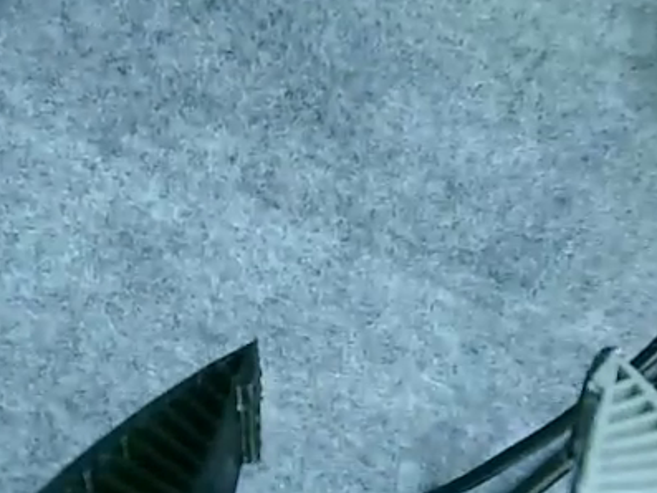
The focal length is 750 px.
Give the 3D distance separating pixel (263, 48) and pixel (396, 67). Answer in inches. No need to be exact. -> 1
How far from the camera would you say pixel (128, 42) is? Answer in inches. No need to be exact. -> 6
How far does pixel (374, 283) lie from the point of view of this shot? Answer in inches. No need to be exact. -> 7
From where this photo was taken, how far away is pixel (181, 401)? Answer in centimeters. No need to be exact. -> 11
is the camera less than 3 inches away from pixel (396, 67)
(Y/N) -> N
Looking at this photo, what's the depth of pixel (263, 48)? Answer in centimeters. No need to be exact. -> 16
